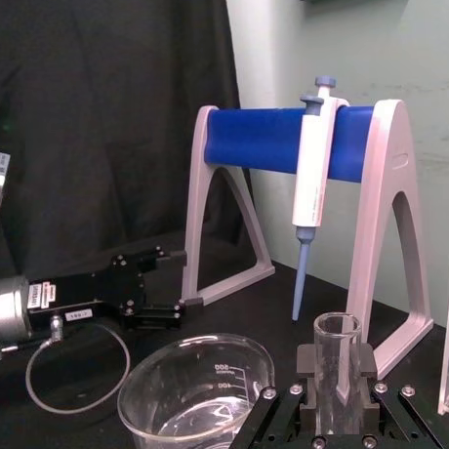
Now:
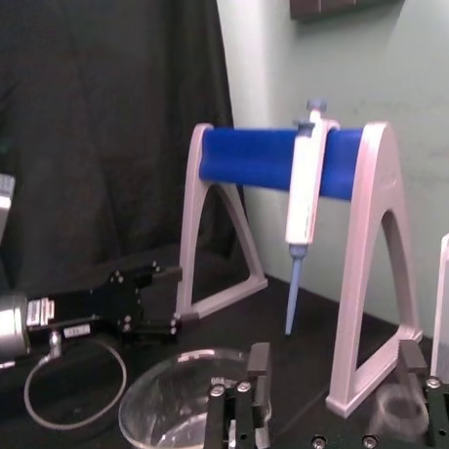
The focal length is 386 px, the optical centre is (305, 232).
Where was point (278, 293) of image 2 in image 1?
[285, 280]
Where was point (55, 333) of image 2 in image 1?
[56, 316]
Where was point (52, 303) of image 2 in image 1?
[53, 286]
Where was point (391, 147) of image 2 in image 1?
[404, 125]
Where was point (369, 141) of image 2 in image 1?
[380, 117]
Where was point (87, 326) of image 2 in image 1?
[89, 310]
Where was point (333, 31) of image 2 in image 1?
[342, 11]
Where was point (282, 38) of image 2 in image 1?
[290, 20]
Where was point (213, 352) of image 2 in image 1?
[216, 338]
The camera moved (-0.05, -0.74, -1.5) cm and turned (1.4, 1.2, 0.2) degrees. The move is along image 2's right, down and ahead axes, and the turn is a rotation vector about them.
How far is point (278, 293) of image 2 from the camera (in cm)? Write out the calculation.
In image 1: (285, 280)
Lens distortion: small
Without the rotation = (285, 280) rotated by (-1.4, -1.2, -0.2) degrees = (277, 290)
Parallax in y = 290 - 293 = -3 px, too small to triangulate
Estimated depth ≈ 64.6 cm
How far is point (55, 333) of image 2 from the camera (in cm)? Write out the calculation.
In image 1: (56, 316)
Lens distortion: small
Without the rotation = (56, 316) rotated by (-1.4, -1.2, -0.2) degrees = (43, 328)
Parallax in x = 43 - 55 = -12 px
Pixels from centre = 43 - 305 = -262 px
Depth = (focal length · move right - pixels from centre · move ahead) / parallax = (386 · (-0.05) - (-262) · (-1.5)) / (-12) = (-19.3 - 393) / (-12) = -412.3 / (-12) = 34.4 cm
